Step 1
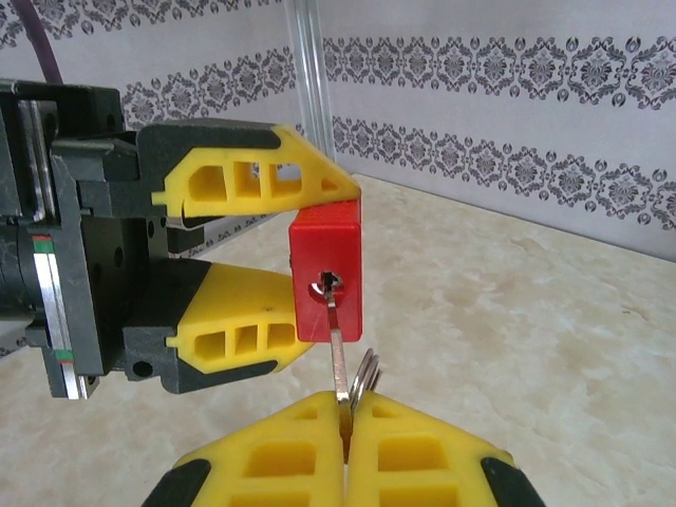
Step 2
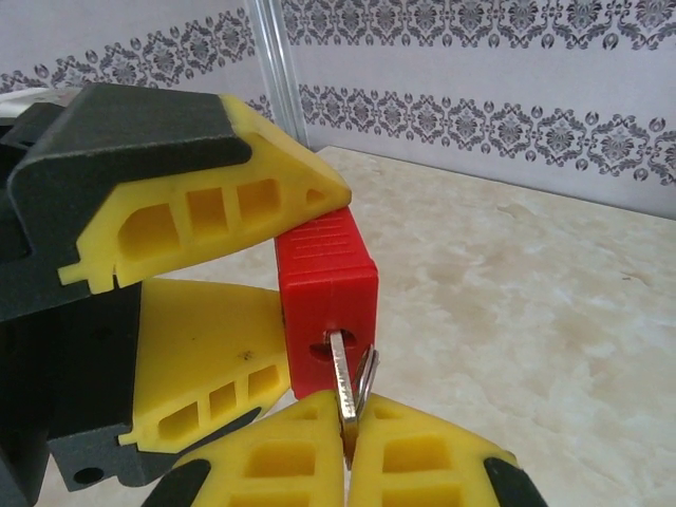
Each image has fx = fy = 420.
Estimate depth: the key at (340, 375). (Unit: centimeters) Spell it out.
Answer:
Nine centimetres
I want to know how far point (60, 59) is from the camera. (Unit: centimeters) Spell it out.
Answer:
Forty-nine centimetres
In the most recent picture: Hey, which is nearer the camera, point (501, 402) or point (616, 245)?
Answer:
Point (501, 402)
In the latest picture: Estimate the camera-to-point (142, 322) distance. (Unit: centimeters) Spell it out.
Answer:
Twelve centimetres
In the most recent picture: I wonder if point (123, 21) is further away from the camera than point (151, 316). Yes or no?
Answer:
Yes
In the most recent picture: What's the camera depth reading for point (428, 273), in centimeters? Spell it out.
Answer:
Forty-four centimetres
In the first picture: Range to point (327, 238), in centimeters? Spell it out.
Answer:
Twelve centimetres
